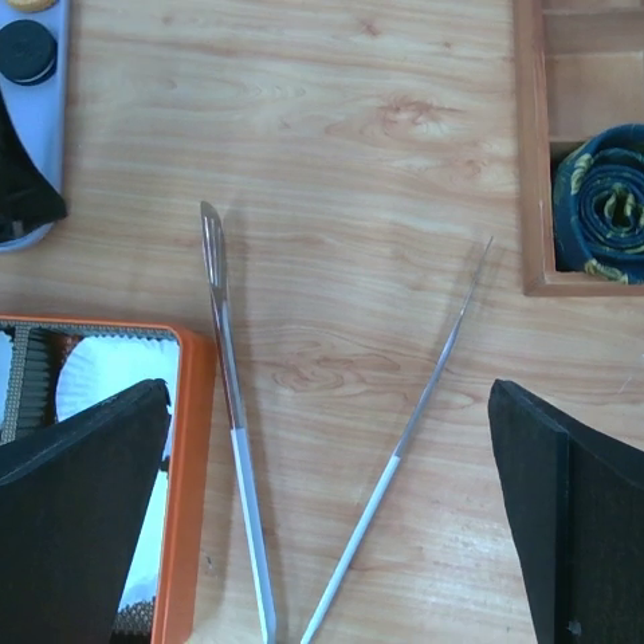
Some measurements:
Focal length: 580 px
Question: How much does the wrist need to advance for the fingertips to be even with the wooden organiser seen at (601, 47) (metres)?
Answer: 0.310 metres.

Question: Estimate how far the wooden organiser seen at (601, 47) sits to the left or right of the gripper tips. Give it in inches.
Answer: 6.9 inches right.

